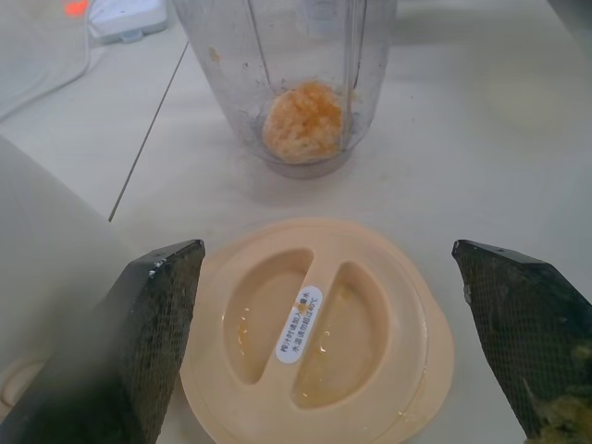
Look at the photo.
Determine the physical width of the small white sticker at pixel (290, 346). Roughly 0.011 meters.
